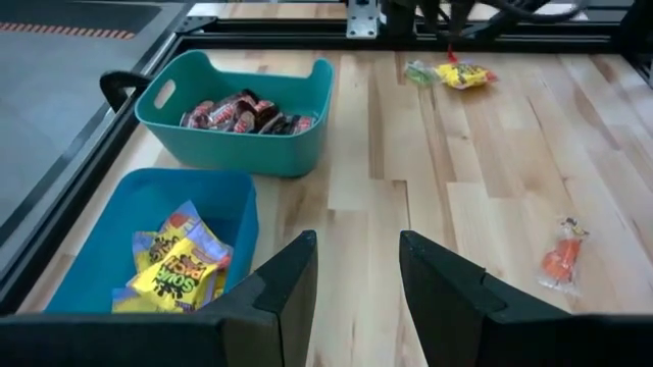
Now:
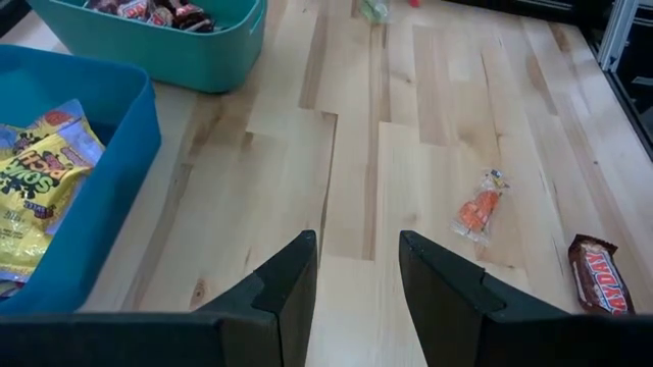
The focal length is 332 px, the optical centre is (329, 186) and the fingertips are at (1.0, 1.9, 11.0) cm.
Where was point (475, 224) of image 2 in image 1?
[561, 274]
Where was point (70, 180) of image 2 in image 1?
[206, 279]
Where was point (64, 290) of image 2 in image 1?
out of view
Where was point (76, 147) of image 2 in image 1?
[201, 247]
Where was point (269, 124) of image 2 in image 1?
[347, 199]
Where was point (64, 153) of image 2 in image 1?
[194, 254]
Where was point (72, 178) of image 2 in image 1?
[207, 277]
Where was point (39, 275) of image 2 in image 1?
out of view
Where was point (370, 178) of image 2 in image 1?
[449, 239]
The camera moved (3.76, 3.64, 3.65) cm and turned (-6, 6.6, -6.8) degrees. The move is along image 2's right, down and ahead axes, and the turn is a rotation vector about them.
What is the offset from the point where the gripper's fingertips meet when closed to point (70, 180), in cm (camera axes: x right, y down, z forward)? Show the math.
In image 1: (206, 279)
Lens distortion: small
Corrected for the turn = (206, 279) rotated by (6, -6.6, 6.8) degrees = (155, 229)
Disparity in x = 155 - 70 = 85 px
Pixels from centre = 155 - 329 = -174 px
Depth = (focal length * move right - pixels from centre * move ahead) / disparity = (332 * 3.76 - (-174) * 3.65) / 85 = (1248.32 - (-635.1)) / 85 = 1883.42 / 85 = 22.2 cm
Right of the camera ~ -17.6 cm
Down from the camera ~ -0.4 cm
From the fingertips = (right, down, depth) - fingertips = (-17.6, -0.4, 22.2) - (1.0, 1.9, 11.0) = (-18.6, -2.3, 11.2) cm
If I closed now, would that point be between the fingertips? no
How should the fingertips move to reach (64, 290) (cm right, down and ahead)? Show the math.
In image 1: out of view, so can't triangulate
Depth by eye ~ 19.5 cm
Right of the camera ~ -15.8 cm
Down from the camera ~ 6.2 cm
From the fingertips = (right, down, depth) - fingertips = (-15.8, 6.2, 19.5) - (1.0, 1.9, 11.0) = (-16.8, 4.3, 8.5) cm
If I closed now, would that point be between the fingertips? no
